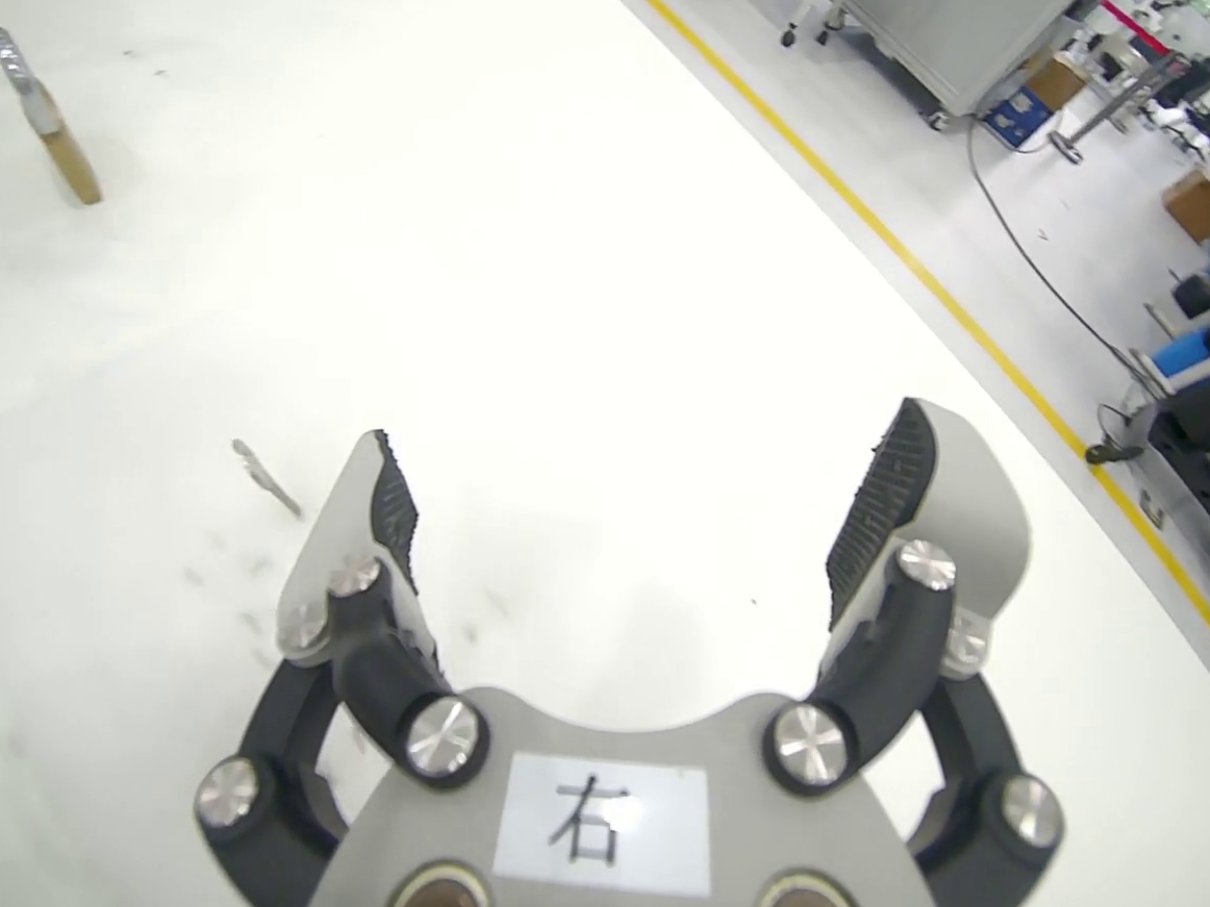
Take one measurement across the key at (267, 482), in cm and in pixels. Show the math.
Physical span ~ 3.7 cm
Edges: (232, 441), (298, 518)
Span in pixels = sqrt((298 - 232)**2 + (518 - 441)**2) = 101 px
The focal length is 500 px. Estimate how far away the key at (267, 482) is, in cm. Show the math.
Distance = focal length * physical span / span in pixels = 500 * 3.7 / 101 = 18.3 cm
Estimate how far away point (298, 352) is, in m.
0.198
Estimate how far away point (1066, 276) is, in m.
2.300
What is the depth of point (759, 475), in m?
0.246
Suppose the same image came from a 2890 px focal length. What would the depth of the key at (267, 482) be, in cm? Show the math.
Distance = focal length * physical span / span in pixels = 2890 * 3.7 / 101 = 105.9 cm
